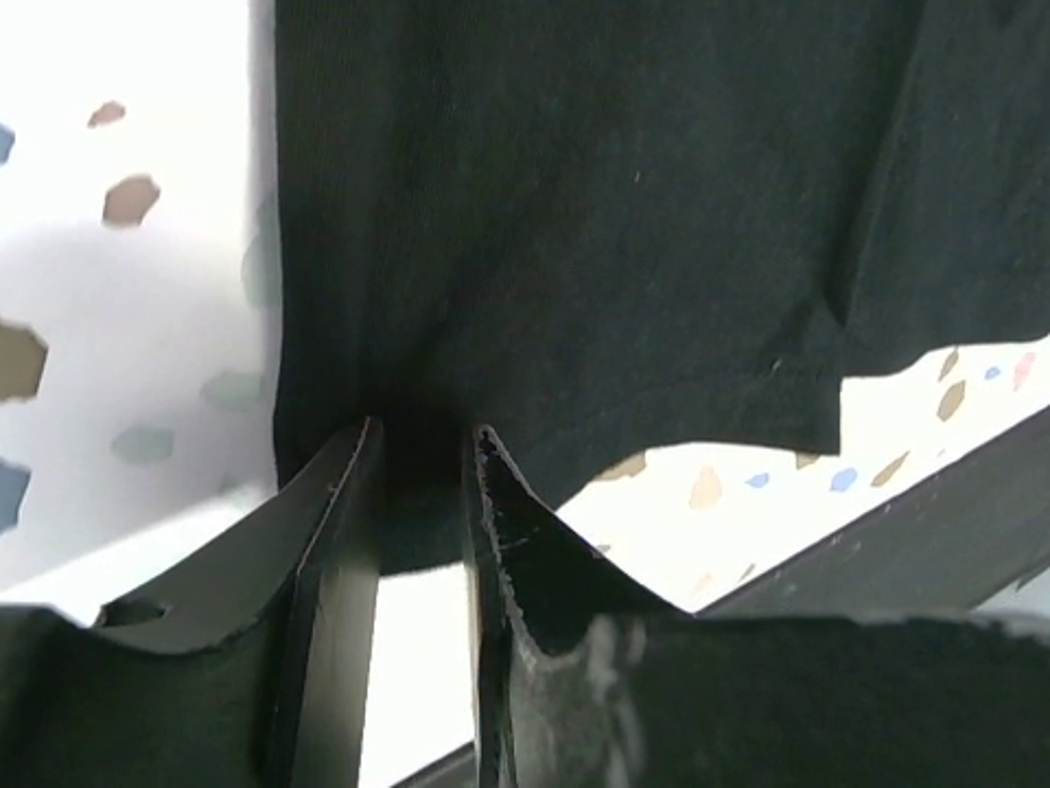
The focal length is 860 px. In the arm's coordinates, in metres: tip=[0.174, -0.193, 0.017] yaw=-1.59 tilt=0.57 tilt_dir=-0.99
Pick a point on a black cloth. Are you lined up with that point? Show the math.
Black cloth: pixel (712, 88)
Spot straight below the gripper: (398, 406)
Gap right in the picture ≈ 0.068 m
Gap up in the picture ≈ 0.048 m
Picture right, in the arm's axes = (cos(yaw), sin(yaw)) = (cos(-1.59), sin(-1.59)) = (-0.019, -1.000)
Picture up, in the arm's axes = (-sin(yaw), cos(yaw)) = (1.000, -0.019)
Move = gap right × picture right + gap up × picture up = 0.068 × (-0.019, -1.000) + 0.048 × (1.000, -0.019) = (0.047, -0.069) m
Target = tip + move = (0.174, -0.193) + (0.047, -0.069) = (0.221, -0.262) m
Length of the move = √(0.047² + (-0.069)²) = 0.083 m
Lined up (within 0.02 m)? 0.083 ≥ 0.02, so no
